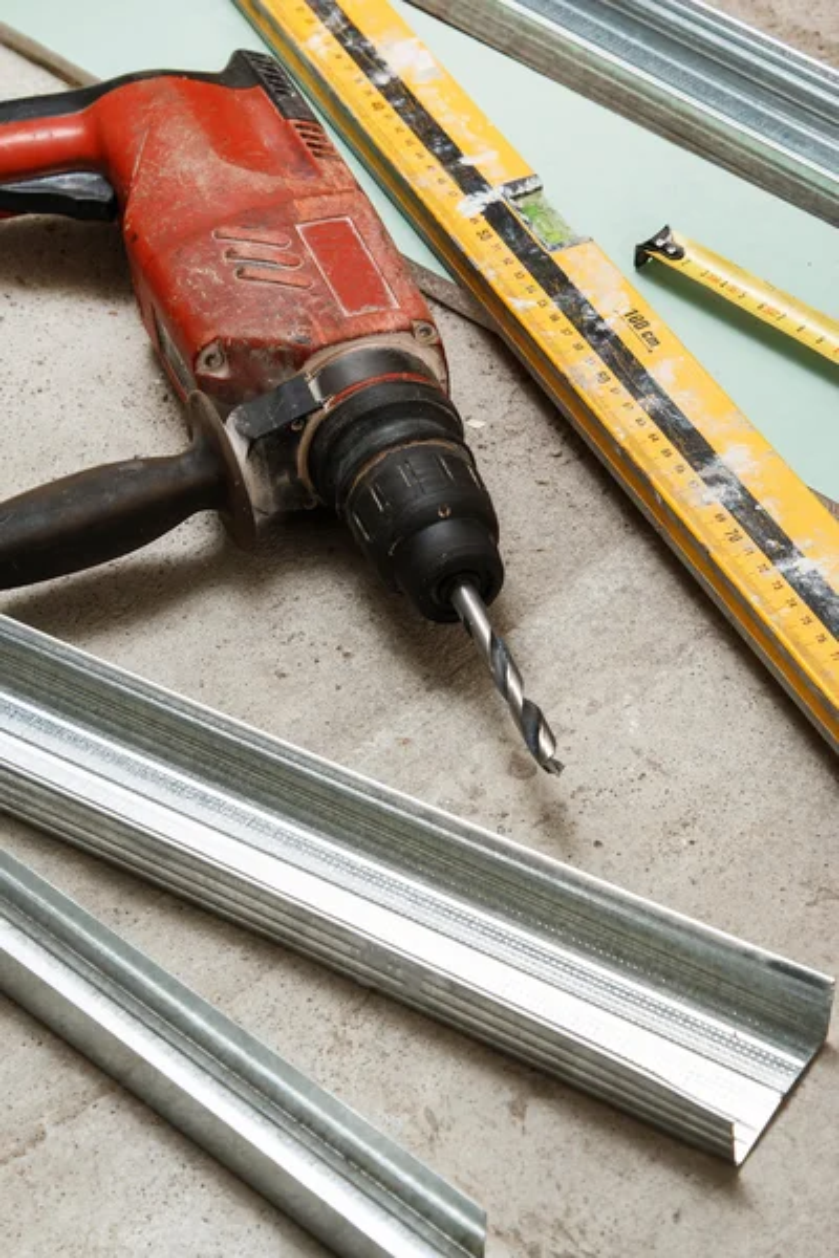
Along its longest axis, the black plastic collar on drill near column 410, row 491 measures 0.106 meters.
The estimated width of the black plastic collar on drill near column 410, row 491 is 0.061 meters.
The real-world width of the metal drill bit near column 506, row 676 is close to 0.011 meters.
